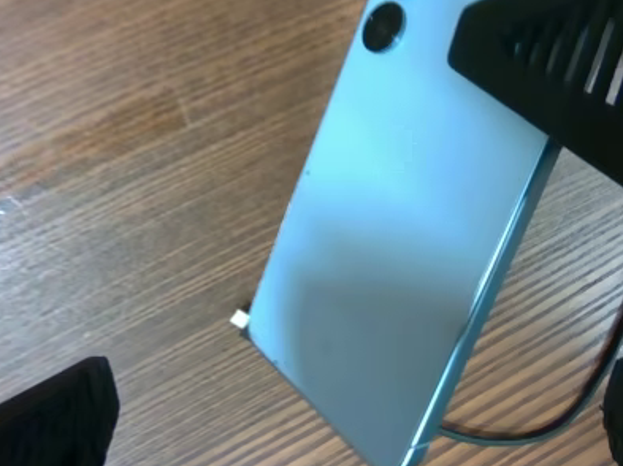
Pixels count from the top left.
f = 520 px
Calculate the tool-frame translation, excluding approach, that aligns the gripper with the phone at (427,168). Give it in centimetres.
right 1.5, up 2.5
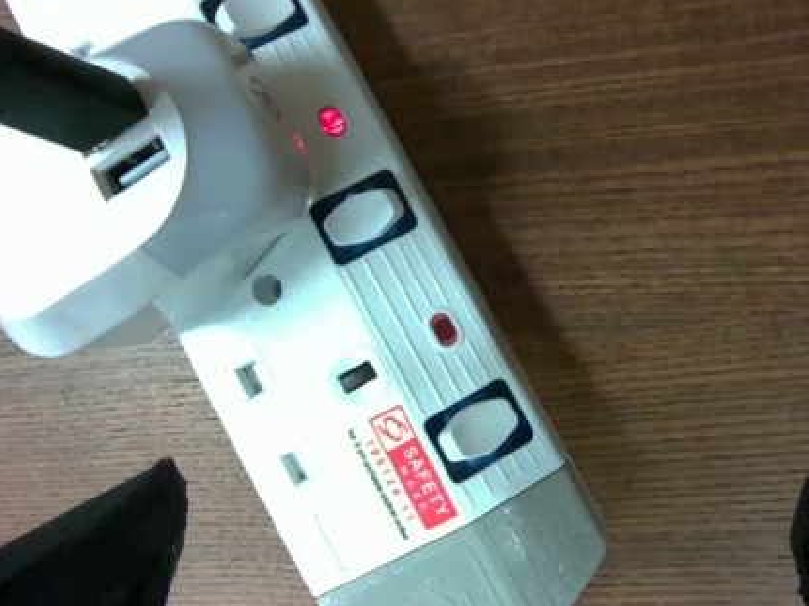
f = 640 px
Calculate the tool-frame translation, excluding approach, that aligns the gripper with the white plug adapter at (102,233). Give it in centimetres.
left 6.9, up 3.1
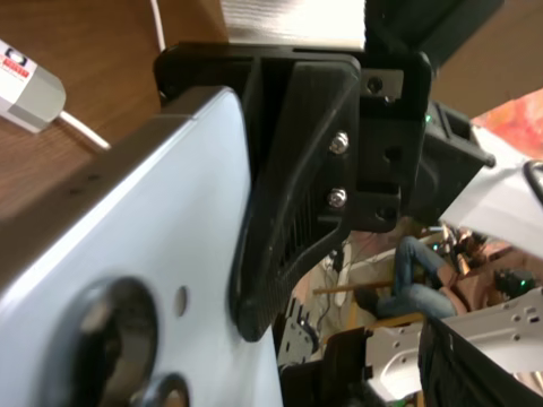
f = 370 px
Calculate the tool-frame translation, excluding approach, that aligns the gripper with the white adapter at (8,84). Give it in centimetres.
left 27.4, up 2.8
